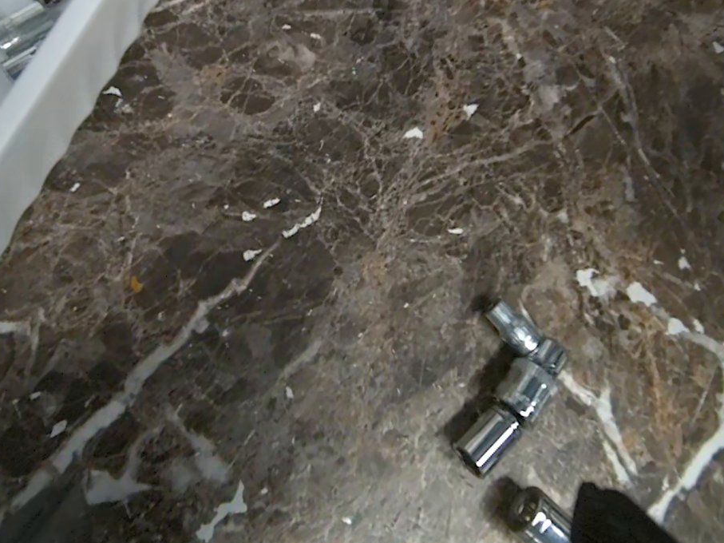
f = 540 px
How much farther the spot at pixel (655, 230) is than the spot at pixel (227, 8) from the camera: 0.037 m.
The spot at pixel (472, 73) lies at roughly 0.227 m from the camera.
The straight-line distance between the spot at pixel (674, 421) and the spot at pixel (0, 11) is 0.287 m.
